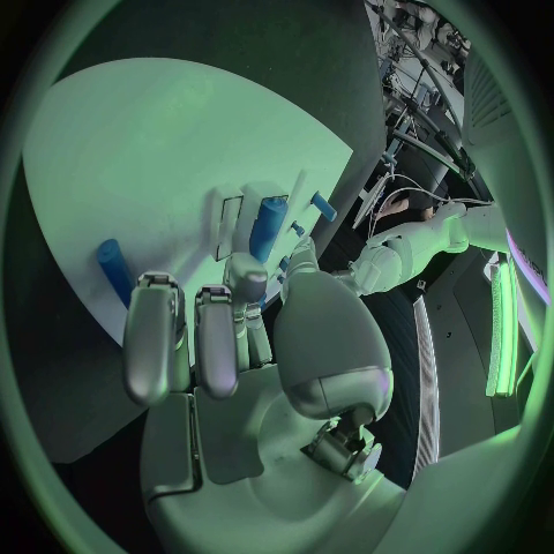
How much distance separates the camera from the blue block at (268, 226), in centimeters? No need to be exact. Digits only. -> 14
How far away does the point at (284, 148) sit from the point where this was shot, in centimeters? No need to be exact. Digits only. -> 13
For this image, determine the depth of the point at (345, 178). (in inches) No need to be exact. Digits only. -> 13
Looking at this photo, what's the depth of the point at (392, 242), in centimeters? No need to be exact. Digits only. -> 31
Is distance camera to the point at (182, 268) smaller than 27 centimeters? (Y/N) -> Y.
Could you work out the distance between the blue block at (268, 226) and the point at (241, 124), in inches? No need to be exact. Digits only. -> 3
